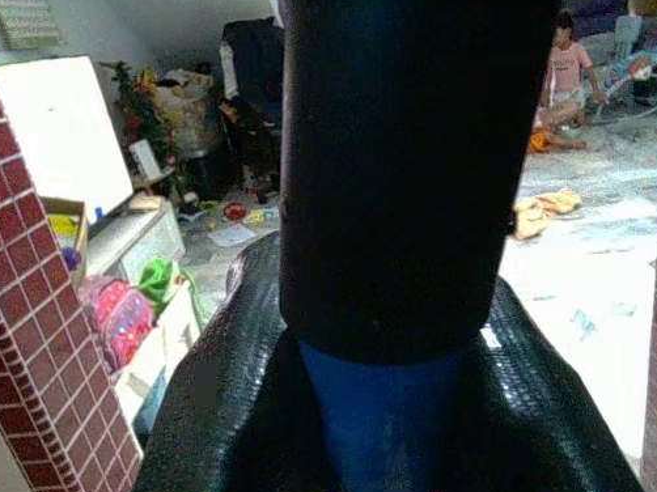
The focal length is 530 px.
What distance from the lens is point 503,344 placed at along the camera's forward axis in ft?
0.210

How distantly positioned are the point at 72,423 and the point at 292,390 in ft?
2.757

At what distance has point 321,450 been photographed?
0.216 ft

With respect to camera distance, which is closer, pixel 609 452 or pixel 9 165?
pixel 609 452

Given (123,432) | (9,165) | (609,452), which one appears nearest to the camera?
(609,452)

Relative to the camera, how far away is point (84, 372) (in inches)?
32.31

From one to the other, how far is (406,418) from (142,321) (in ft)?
3.732

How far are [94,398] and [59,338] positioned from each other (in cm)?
12.7

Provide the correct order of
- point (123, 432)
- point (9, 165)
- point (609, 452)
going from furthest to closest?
point (123, 432), point (9, 165), point (609, 452)

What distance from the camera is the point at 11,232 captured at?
2.290 ft

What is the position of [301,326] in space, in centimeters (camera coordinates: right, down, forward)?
(-0.3, 0.9, 6.1)

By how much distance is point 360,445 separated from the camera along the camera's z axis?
6.5cm

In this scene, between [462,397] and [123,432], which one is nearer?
[462,397]

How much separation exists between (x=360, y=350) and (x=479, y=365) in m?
0.015

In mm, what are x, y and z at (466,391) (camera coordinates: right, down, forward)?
(16, 17, 64)

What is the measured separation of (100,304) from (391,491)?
108.9 cm

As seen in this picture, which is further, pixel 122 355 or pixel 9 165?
pixel 122 355

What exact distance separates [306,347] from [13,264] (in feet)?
2.475

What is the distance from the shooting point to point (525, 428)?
0.189ft

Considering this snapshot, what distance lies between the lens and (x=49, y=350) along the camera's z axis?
0.746m

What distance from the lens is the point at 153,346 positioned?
44.68 inches

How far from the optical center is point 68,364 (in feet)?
2.579

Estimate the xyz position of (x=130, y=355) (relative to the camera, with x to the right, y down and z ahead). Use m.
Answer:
(-0.396, 0.217, 1.065)
